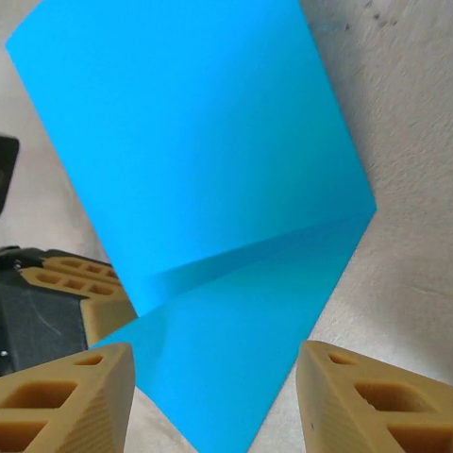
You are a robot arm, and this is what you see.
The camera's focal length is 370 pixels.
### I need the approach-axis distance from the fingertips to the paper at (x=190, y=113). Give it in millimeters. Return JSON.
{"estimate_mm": 38}

